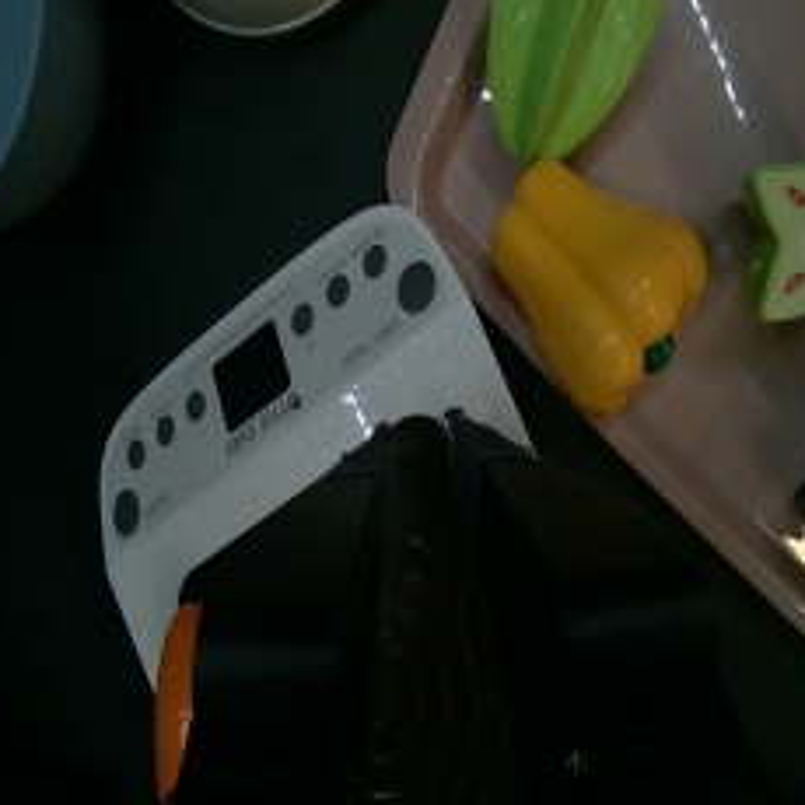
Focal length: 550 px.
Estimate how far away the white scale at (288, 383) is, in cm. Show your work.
True span ~ 14.6 cm
Edge pixels: (106, 542), (473, 310)
Span in pixels = sqrt((473 - 106)**2 + (542 - 310)**2) = 434 px
Distance from the camera = focal length * true span / span in pixels = 550 * 14.6 / 434 = 18.5 cm
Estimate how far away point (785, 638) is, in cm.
18.2
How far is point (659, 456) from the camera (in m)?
0.184
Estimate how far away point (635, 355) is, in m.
0.148
